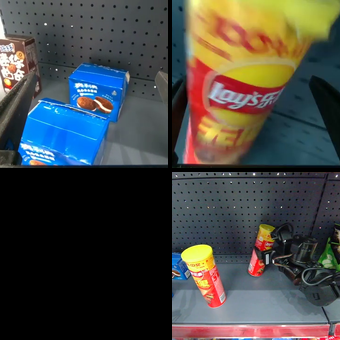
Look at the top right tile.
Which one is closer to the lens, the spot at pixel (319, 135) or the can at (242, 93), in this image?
the can at (242, 93)
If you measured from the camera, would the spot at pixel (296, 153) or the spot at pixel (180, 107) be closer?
the spot at pixel (180, 107)
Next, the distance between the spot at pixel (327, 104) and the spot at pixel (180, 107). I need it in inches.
~4 inches
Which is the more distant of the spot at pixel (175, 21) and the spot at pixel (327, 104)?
the spot at pixel (175, 21)
